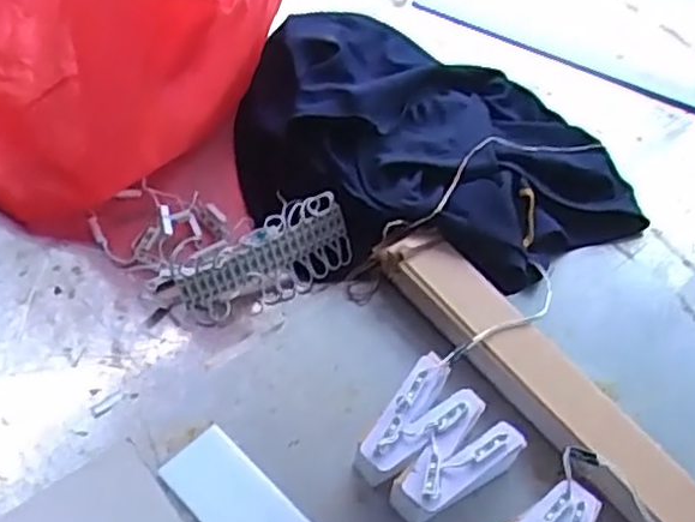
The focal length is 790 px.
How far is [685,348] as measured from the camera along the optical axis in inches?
23.86

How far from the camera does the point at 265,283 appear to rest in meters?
0.61

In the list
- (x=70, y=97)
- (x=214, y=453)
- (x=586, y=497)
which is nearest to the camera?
(x=586, y=497)

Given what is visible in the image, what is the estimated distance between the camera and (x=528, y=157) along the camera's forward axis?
0.68 meters

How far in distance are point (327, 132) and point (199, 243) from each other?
13.4 centimetres

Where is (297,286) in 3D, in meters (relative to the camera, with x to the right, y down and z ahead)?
(-0.039, 0.020, 0.616)

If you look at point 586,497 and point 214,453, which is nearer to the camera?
point 586,497

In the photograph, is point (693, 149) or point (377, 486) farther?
point (693, 149)

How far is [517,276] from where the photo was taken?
59.0cm

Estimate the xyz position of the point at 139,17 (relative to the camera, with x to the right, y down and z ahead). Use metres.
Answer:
(-0.135, -0.159, 0.514)

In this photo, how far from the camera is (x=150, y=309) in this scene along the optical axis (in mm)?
590

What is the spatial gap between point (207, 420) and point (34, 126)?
269mm

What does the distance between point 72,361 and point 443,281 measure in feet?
0.90

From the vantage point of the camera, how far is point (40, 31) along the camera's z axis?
25.87 inches

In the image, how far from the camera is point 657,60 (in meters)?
0.82

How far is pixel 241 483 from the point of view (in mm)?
520

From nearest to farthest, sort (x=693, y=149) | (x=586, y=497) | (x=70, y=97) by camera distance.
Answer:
(x=586, y=497) → (x=70, y=97) → (x=693, y=149)

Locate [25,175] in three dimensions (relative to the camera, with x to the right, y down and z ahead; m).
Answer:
(-0.251, -0.067, 0.615)

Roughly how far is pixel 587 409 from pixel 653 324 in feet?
0.40

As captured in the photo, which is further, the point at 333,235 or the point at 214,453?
the point at 333,235

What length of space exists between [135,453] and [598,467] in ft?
0.98

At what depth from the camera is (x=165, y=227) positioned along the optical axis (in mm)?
611

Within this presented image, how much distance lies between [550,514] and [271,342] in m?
0.23
